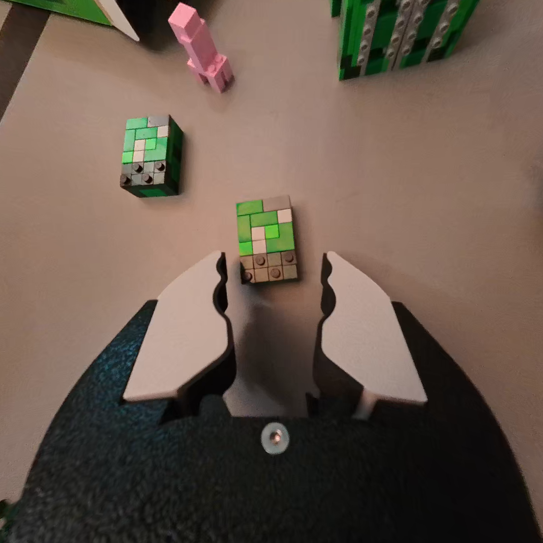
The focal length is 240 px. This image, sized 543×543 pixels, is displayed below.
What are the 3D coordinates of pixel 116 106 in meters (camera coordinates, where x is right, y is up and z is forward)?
(-0.120, 0.128, 0.187)

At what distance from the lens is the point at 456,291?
0.433ft

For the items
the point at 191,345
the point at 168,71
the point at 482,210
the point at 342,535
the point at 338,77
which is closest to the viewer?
the point at 342,535

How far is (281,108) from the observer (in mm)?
163

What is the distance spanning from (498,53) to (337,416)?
219 mm

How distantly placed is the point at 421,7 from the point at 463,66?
0.163 feet

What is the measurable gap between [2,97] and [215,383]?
0.314m

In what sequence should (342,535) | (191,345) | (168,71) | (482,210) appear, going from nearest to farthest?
(342,535)
(191,345)
(482,210)
(168,71)

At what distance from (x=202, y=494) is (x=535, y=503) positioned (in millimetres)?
172

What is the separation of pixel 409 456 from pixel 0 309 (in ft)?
0.884

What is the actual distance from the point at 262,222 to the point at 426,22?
135mm

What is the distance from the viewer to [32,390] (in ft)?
0.561

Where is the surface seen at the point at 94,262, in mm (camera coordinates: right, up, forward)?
(-128, 6, 174)

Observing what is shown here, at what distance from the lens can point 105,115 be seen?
0.614ft

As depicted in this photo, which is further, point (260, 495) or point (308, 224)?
point (308, 224)

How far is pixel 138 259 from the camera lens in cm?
16.9

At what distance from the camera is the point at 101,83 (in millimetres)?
192

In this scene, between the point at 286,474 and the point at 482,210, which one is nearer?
the point at 286,474

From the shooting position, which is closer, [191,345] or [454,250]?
[191,345]

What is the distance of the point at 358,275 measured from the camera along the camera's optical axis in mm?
106

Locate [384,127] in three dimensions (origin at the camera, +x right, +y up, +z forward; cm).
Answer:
(7.0, 9.0, 14.9)

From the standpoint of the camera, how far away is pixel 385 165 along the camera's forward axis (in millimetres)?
147

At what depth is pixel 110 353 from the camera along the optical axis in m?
0.071
